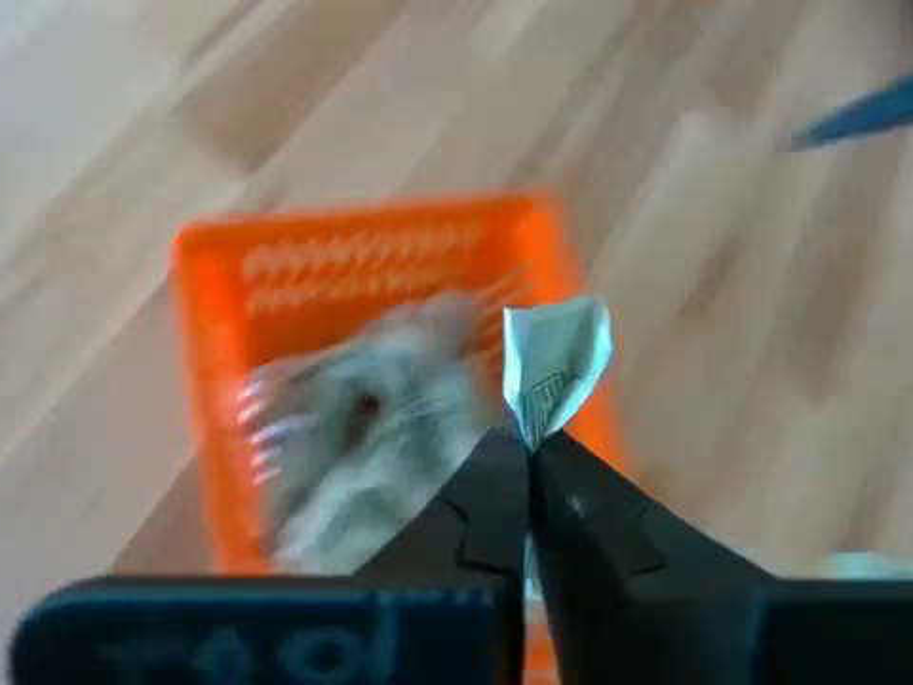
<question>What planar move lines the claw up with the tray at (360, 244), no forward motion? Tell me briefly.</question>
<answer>Adjust 4.6 cm to the left and 2.0 cm up.</answer>
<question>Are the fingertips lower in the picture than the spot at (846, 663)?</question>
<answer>No.</answer>
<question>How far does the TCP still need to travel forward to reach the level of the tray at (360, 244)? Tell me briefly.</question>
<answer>9.5 cm.</answer>
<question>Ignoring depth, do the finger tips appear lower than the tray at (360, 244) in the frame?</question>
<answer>Yes.</answer>
